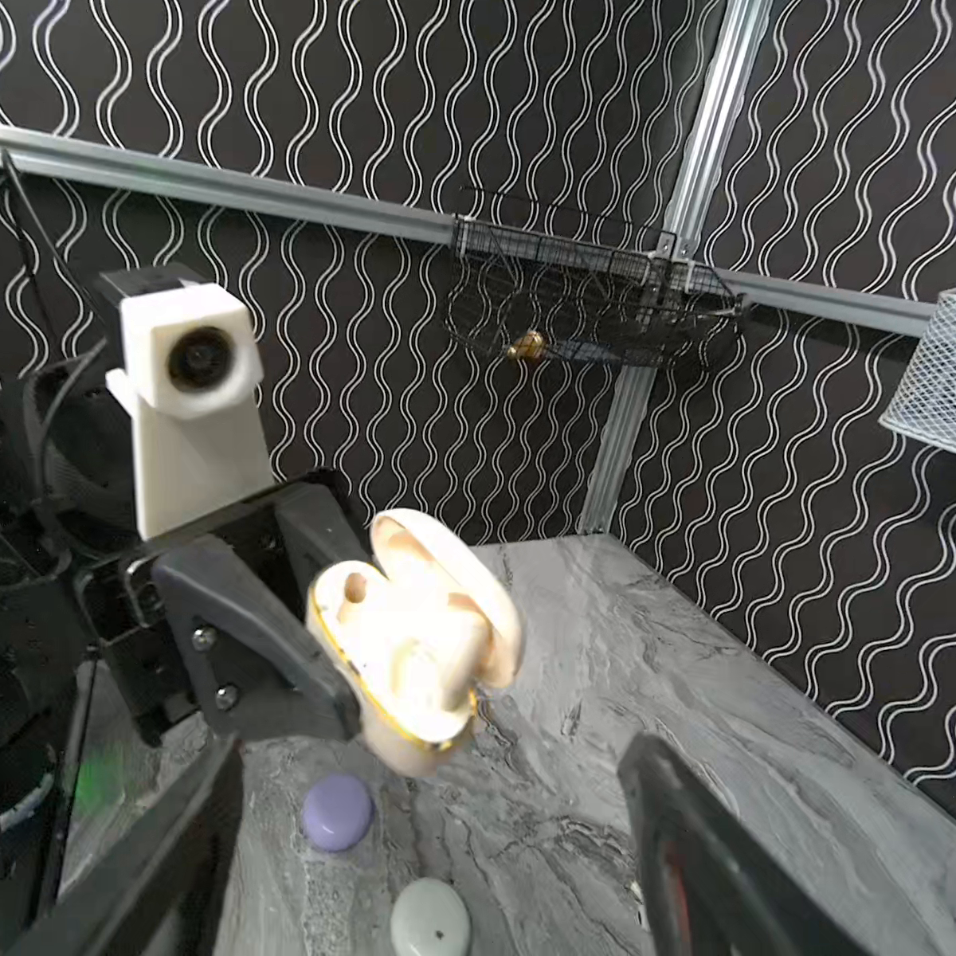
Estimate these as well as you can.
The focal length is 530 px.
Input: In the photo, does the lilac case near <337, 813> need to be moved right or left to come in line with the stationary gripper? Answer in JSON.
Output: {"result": "right"}
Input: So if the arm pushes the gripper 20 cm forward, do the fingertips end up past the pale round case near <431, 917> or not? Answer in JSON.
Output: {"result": true}
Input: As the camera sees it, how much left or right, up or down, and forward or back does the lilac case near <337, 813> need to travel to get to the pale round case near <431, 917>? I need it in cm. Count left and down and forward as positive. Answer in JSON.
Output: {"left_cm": -6.7, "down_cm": 3.1, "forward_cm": -4.7}
